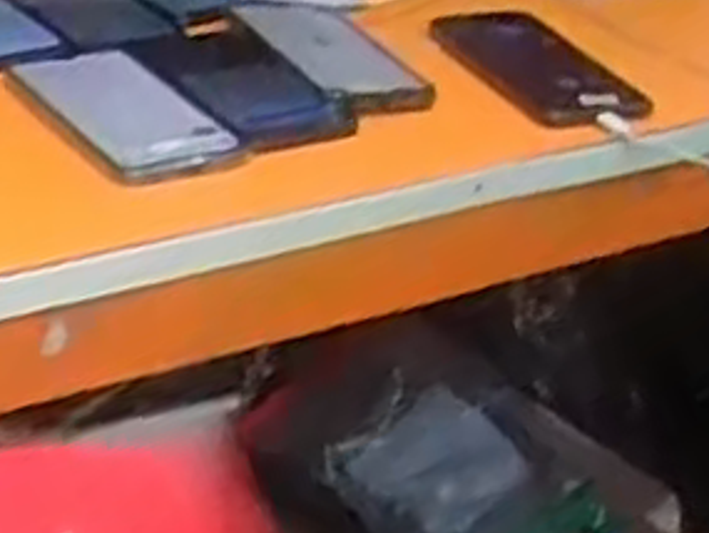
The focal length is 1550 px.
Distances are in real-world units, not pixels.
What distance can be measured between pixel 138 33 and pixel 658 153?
338 mm

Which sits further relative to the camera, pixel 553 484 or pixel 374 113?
pixel 553 484

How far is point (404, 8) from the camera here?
3.508ft

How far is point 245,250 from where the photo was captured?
680 mm

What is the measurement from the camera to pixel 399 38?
1029 millimetres

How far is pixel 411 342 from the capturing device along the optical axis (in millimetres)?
1316

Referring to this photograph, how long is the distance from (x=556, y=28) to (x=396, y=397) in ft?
1.254

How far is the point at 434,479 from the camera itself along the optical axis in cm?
129.7

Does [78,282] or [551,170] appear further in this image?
[551,170]

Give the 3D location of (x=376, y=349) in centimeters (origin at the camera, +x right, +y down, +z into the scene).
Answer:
(1.9, 7.1, 131.2)

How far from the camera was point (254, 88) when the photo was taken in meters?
0.913

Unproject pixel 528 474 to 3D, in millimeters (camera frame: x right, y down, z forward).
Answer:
(146, 174, 1292)

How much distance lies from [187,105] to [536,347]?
871mm

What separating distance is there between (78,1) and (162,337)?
354 mm

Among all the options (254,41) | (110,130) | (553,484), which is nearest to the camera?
(110,130)

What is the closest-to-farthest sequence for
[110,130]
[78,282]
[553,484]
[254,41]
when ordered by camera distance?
[78,282] < [110,130] < [254,41] < [553,484]

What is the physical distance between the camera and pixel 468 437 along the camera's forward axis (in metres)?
1.304

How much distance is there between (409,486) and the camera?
1.296 meters

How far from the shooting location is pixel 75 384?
0.766 metres

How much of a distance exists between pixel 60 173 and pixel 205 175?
0.078 m

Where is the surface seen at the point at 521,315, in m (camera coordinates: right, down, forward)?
(0.178, 0.052, 1.643)

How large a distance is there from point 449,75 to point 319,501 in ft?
1.530
